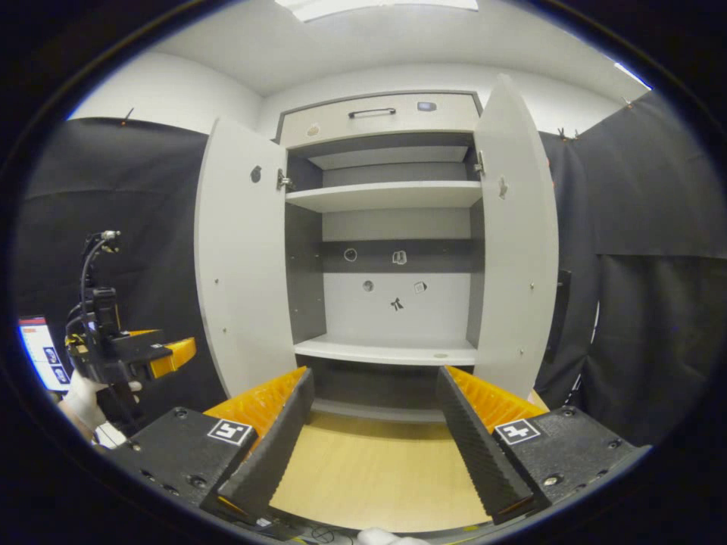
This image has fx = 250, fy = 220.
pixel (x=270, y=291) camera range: 553 mm
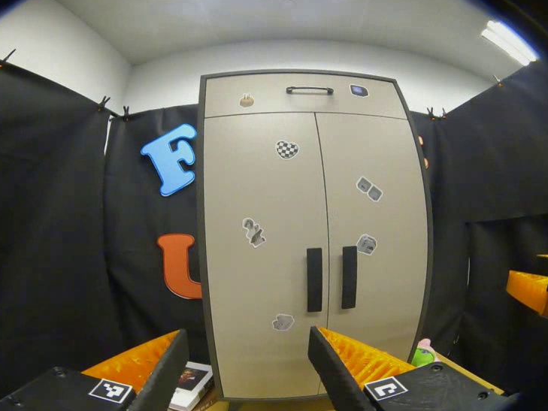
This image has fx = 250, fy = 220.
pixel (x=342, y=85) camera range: 537 mm
